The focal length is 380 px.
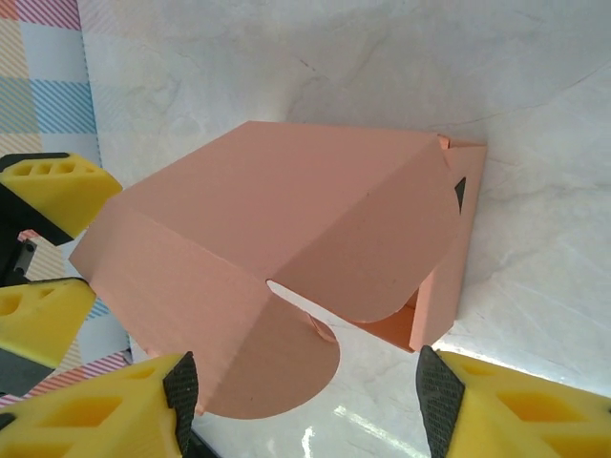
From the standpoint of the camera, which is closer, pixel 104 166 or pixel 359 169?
pixel 359 169

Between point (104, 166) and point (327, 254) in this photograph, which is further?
point (104, 166)

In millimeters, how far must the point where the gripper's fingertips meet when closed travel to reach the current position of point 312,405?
260

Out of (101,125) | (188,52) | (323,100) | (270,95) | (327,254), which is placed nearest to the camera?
(327,254)

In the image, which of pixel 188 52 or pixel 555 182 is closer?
pixel 555 182

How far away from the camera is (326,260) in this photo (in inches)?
4.55

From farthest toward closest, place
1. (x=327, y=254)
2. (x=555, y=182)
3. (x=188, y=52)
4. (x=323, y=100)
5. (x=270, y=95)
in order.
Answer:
(x=188, y=52)
(x=270, y=95)
(x=323, y=100)
(x=555, y=182)
(x=327, y=254)

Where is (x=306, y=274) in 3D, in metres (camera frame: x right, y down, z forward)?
(0.002, 0.013, 0.111)

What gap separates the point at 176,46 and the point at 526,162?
35.7 cm

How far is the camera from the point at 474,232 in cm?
19.6

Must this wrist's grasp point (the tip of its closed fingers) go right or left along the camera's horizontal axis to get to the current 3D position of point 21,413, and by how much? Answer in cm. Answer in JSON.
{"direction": "left", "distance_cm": 4.9}

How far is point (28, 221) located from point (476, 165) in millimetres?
264

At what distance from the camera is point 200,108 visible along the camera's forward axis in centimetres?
37.3

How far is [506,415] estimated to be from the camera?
2.39 inches

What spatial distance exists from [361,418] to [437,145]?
0.730ft

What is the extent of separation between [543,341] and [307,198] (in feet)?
0.46

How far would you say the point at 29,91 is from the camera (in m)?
0.61

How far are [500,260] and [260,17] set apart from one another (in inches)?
9.56

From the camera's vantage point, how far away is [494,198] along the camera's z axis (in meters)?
0.19

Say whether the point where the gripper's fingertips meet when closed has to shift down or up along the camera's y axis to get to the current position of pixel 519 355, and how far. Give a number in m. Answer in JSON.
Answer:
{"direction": "down", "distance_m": 0.029}

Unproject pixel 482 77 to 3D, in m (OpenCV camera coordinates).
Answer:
(0.088, -0.074, 0.180)

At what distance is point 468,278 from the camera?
7.97 inches

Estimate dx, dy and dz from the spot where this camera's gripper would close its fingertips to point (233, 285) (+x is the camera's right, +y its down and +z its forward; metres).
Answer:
(-0.022, -0.018, 0.024)

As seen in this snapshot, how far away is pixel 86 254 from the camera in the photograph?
189 mm

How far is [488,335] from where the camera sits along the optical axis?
0.20 metres

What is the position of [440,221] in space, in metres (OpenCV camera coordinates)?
(0.055, -0.003, 0.148)

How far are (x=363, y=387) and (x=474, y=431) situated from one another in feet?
0.75
